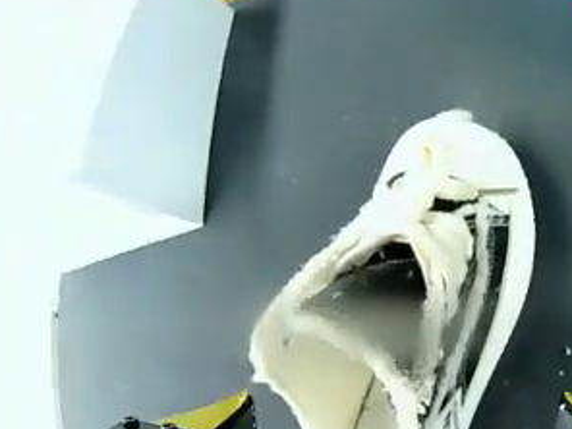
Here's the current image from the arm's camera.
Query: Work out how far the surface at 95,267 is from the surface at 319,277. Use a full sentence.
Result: As the crow flies, the surface at 95,267 to the surface at 319,277 is 45.0 centimeters.
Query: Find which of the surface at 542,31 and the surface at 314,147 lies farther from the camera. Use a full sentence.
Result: Comparing the surface at 542,31 with the surface at 314,147, the object at greater depth is the surface at 314,147.
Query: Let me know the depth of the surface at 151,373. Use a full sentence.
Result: The surface at 151,373 has a depth from the camera of 40.2 centimeters.
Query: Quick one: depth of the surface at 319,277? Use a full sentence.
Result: The estimated depth of the surface at 319,277 from the camera is 18.8 centimeters.
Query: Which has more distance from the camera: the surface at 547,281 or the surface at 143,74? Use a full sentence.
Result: Of the two, the surface at 143,74 and the surface at 547,281, the farther is the surface at 143,74.
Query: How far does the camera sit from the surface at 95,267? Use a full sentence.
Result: The surface at 95,267 appears at a camera distance of 53.0 centimeters.
